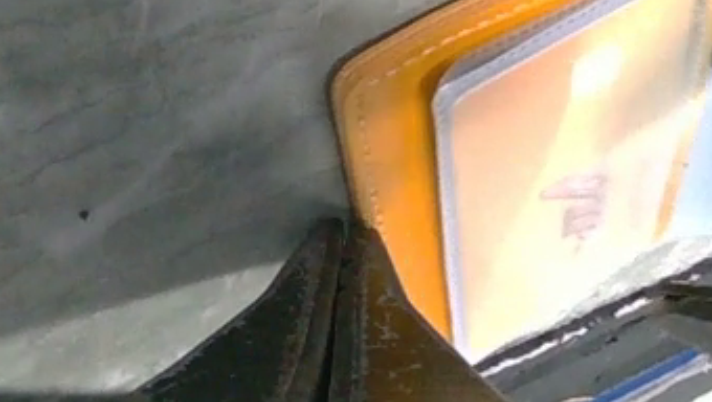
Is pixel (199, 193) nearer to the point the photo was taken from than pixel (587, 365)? Yes
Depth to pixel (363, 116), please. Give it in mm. Approximately 128 millimetres.
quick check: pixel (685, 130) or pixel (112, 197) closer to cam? It looks like pixel (112, 197) is nearer.
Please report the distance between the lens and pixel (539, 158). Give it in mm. Looks like 153 millimetres.
